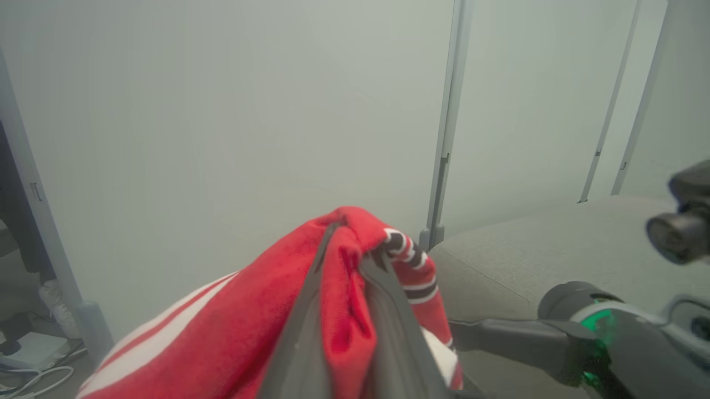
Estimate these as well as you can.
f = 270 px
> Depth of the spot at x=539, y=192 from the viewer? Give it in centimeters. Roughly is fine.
126 centimeters
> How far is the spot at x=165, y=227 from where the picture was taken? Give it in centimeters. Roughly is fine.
59 centimeters
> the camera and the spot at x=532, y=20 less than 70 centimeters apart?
no
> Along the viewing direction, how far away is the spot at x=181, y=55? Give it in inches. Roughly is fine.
20 inches
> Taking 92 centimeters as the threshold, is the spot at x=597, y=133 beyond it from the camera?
yes
